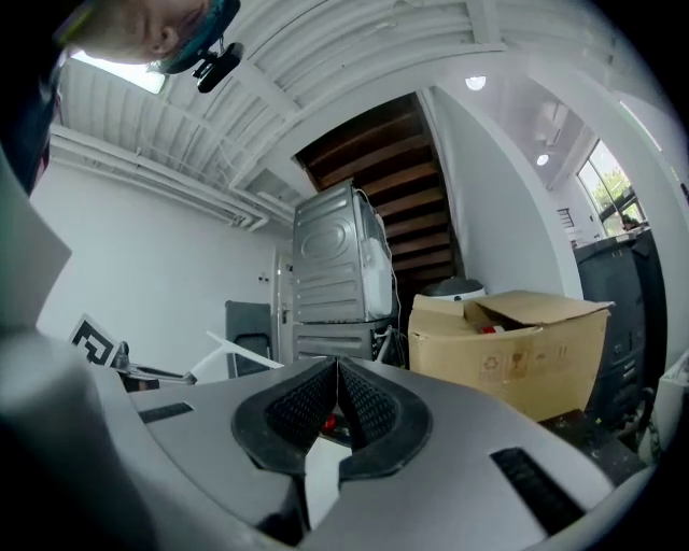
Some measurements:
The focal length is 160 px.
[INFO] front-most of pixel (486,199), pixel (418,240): pixel (486,199)
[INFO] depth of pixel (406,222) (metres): 1.7
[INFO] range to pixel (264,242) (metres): 2.4
